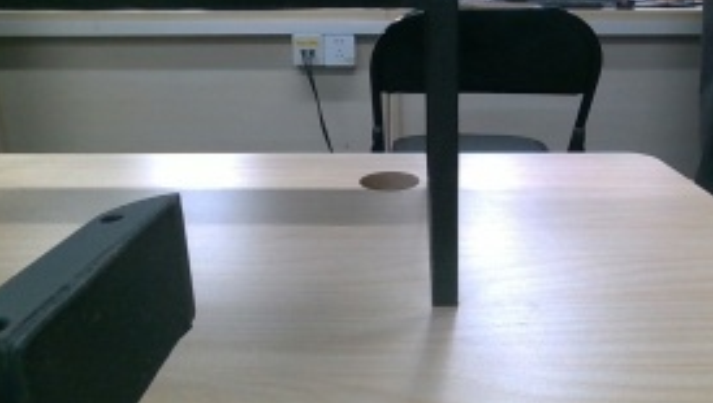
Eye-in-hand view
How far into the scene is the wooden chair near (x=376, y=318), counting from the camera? I don't see the wooden chair anywhere in the frame.
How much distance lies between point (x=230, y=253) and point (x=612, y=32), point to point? 1.37 meters.
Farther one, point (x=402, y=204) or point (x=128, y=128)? Point (x=128, y=128).
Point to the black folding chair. (x=487, y=71)
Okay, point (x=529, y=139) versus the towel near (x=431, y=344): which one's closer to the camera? I can't see the towel here.
